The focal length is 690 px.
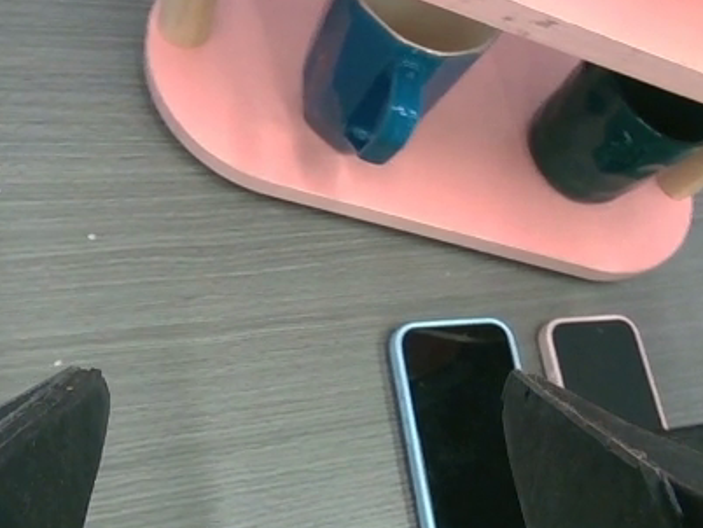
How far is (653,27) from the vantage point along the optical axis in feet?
0.951

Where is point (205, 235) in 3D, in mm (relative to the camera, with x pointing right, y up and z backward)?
(-84, 16, -393)

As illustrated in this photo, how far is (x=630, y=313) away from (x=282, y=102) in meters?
0.279

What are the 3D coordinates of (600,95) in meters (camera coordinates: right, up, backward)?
(0.142, 0.096, -0.403)

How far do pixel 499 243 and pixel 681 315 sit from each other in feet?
0.553

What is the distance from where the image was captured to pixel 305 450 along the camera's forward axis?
366 millimetres

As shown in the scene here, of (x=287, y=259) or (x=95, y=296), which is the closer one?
(x=95, y=296)

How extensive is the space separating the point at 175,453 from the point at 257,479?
45mm

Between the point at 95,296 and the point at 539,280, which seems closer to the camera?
the point at 95,296

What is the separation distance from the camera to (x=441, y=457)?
38.0 centimetres

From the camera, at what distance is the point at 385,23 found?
32.2 centimetres

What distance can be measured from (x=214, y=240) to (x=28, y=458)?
0.294 meters

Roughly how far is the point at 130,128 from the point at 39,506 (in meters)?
0.327

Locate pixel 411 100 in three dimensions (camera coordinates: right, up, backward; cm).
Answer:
(2.7, 7.3, -31.4)

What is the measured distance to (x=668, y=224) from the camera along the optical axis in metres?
0.491

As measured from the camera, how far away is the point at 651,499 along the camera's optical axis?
0.284ft

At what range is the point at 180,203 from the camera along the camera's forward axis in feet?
1.297

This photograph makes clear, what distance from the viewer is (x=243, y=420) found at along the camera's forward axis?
0.360 m

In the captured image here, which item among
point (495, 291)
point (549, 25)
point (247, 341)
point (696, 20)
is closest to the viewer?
point (549, 25)

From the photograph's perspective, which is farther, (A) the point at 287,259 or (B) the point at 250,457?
(A) the point at 287,259

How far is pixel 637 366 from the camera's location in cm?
45.4

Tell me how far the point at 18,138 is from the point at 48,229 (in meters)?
0.057

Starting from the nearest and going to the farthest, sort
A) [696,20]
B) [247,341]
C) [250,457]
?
1. [696,20]
2. [250,457]
3. [247,341]
